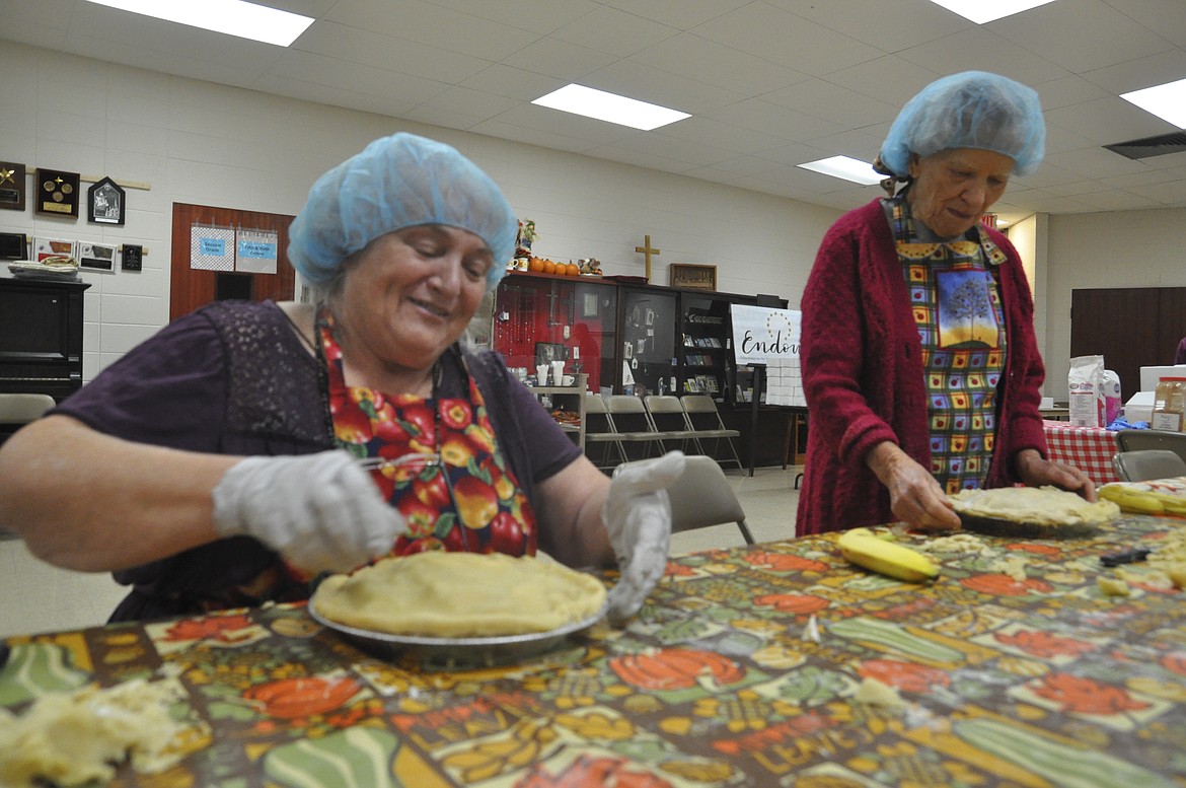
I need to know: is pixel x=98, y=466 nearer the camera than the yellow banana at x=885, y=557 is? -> Yes.
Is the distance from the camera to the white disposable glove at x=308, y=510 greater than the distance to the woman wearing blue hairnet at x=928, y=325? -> No.
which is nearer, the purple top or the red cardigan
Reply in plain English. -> In the comparison between the purple top and the red cardigan, the closer to the camera is the purple top.
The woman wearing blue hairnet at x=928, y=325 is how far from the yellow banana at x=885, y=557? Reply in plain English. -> As the crow flies, the yellow banana at x=885, y=557 to the woman wearing blue hairnet at x=928, y=325 is 64cm.
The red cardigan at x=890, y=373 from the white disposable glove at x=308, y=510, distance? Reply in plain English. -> The vector from the red cardigan at x=890, y=373 to the white disposable glove at x=308, y=510 has a length of 108cm.
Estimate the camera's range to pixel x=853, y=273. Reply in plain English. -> Pixel x=853, y=273 has a depth from the camera of 181cm.
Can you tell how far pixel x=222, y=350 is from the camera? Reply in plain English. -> The image puts pixel x=222, y=350 at a depth of 126cm.
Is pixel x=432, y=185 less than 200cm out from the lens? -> Yes.
